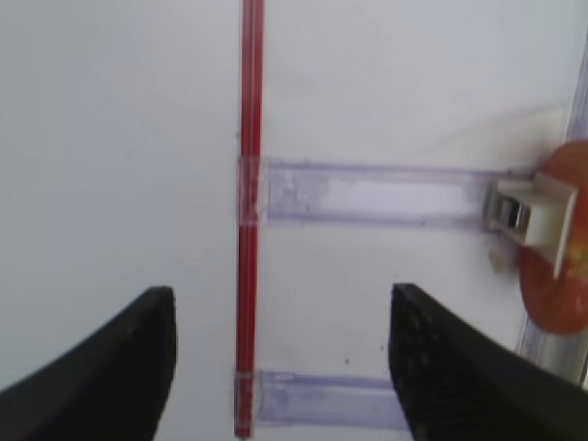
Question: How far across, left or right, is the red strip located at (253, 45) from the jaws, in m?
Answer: The left-right offset of the red strip located at (253, 45) with respect to the end effector is 0.012 m to the left.

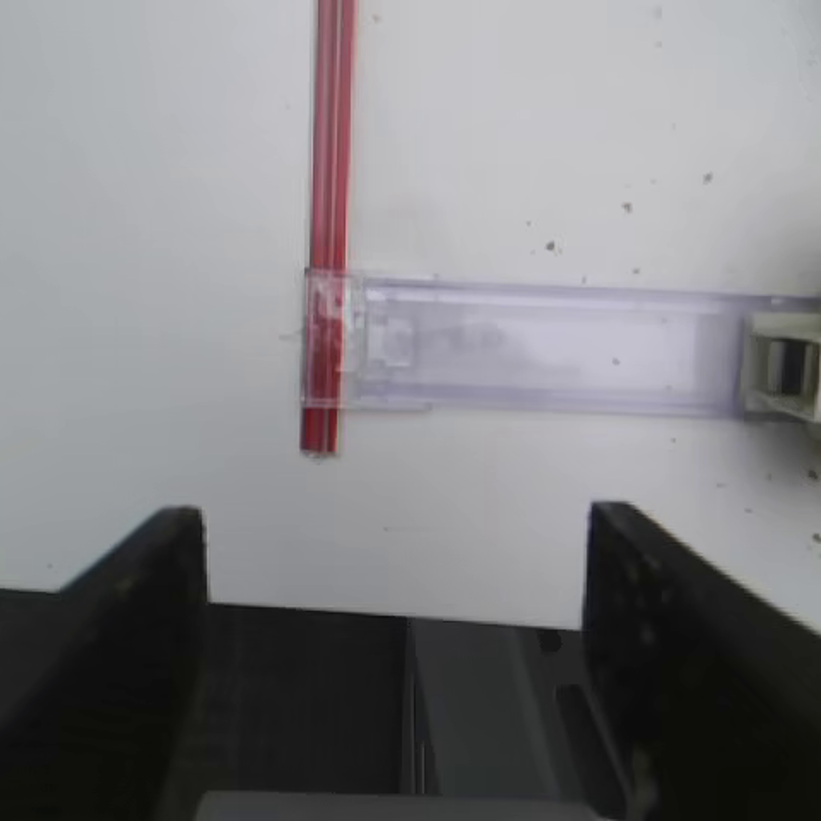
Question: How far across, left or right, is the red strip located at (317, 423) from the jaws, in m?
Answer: The left-right offset of the red strip located at (317, 423) with respect to the end effector is 0.021 m to the left.

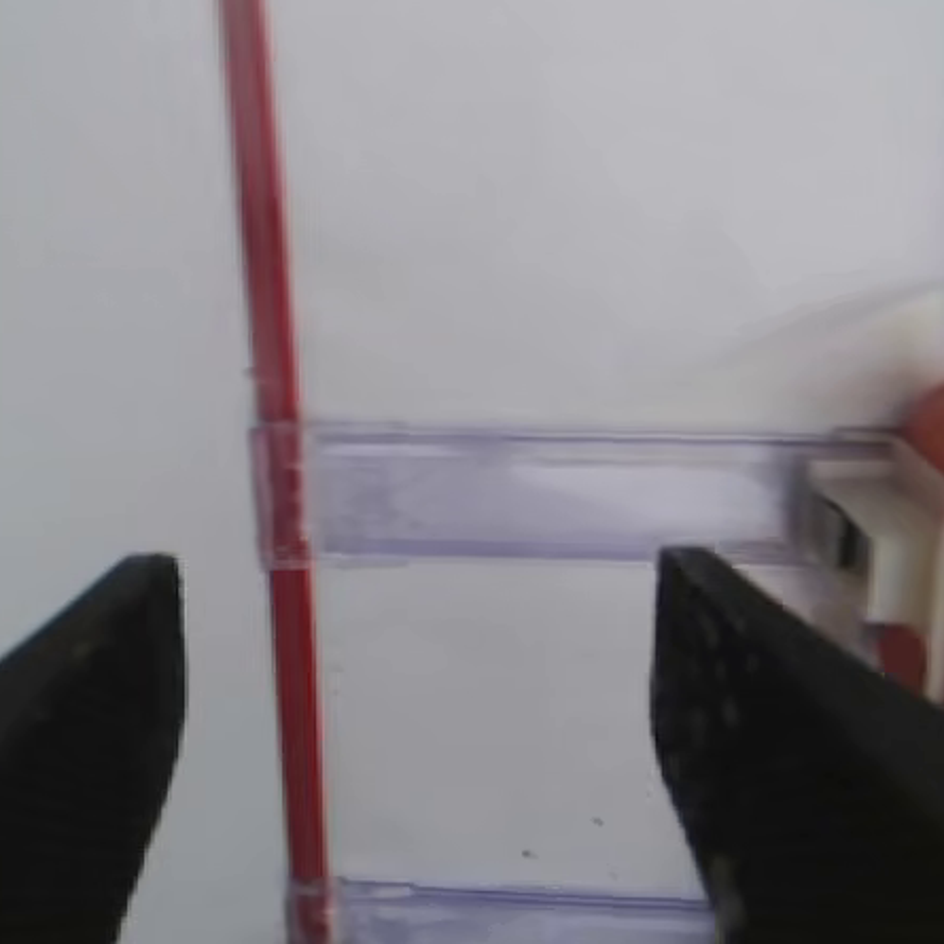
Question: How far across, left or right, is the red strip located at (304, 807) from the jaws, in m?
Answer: The left-right offset of the red strip located at (304, 807) with respect to the end effector is 0.030 m to the left.

